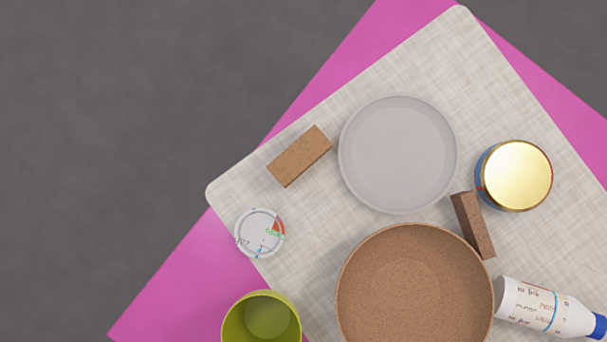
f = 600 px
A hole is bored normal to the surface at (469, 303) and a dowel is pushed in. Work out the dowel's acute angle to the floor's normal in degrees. 48 deg
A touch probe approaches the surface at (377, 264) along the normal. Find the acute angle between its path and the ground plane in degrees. 61 deg
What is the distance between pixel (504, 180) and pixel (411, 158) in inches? 4.3 in
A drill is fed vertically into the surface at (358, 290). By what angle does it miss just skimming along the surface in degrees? 55 deg
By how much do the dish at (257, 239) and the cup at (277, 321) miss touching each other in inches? 1.4 in
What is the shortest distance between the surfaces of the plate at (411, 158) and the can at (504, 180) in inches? 0.8 in
